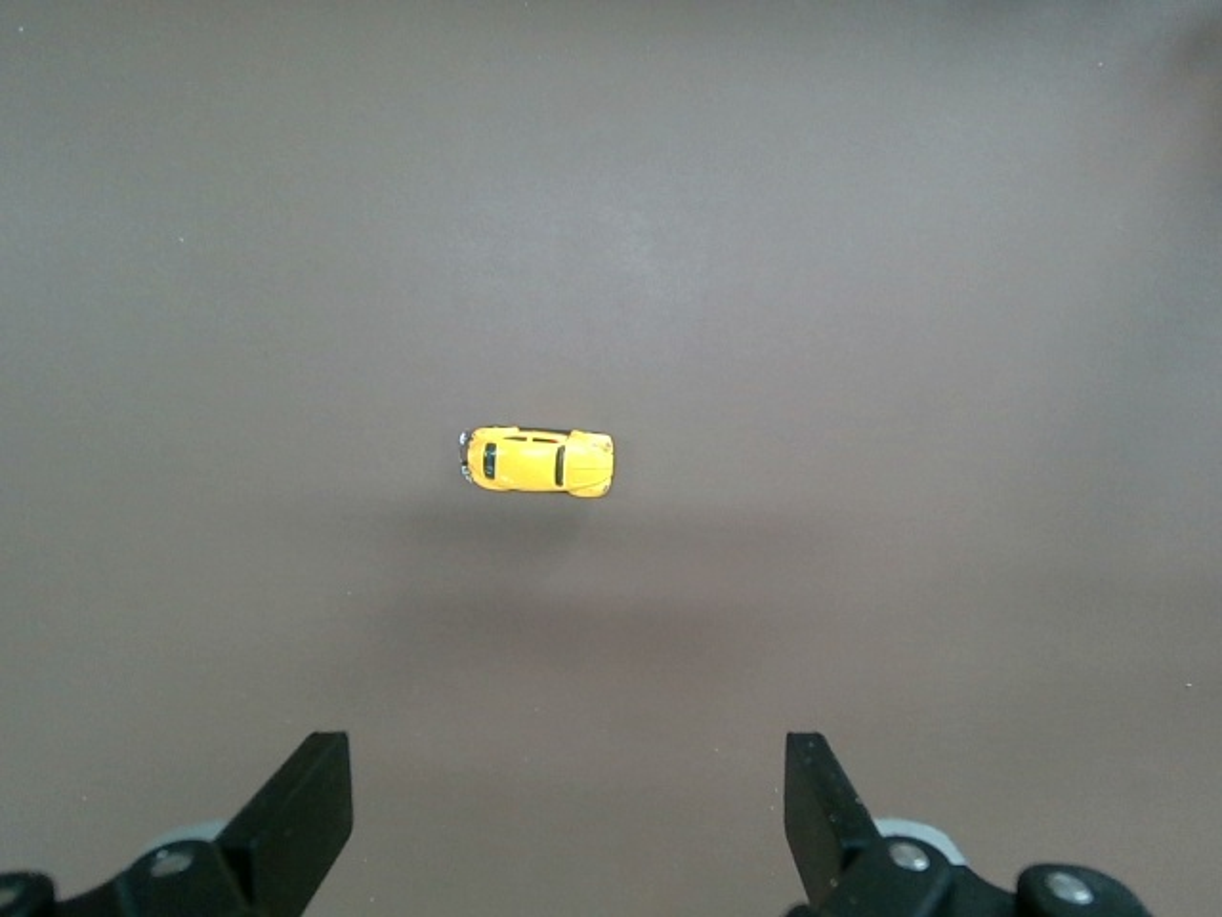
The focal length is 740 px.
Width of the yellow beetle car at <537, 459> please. 4.6 cm.
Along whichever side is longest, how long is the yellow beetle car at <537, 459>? 11.0 cm.
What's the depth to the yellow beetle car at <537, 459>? 52.5 cm.
